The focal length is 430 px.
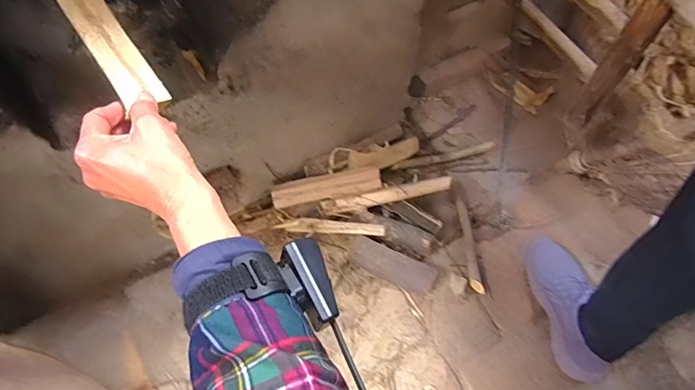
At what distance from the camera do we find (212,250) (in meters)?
0.292

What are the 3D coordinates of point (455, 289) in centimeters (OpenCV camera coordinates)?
(19.7, 17.3, 77.9)

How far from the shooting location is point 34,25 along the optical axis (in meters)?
0.549

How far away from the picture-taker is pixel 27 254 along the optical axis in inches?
24.38

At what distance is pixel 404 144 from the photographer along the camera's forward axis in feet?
2.807

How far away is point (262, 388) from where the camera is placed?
236 millimetres

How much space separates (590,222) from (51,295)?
1.003m

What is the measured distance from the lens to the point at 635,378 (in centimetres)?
72.7

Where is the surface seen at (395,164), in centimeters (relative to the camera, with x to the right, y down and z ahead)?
(9.6, -6.1, 85.6)

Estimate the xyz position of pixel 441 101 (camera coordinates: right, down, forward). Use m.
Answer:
(0.211, -0.208, 0.950)

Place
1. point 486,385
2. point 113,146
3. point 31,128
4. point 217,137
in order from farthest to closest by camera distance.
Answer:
point 486,385, point 217,137, point 31,128, point 113,146

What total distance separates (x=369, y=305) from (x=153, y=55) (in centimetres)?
52.6

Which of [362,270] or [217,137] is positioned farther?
[362,270]

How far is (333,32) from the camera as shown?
1.887ft

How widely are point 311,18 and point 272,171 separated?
0.315 meters

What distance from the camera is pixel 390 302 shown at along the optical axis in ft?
2.513

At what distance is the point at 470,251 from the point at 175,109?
57.0 centimetres

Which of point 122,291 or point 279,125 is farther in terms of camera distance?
point 122,291

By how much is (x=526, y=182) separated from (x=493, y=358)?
363 mm

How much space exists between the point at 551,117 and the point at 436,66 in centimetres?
27.6

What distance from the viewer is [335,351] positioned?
72.7 cm

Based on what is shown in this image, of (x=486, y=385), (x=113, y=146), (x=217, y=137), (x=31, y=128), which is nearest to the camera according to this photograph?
(x=113, y=146)

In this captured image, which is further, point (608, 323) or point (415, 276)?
point (415, 276)
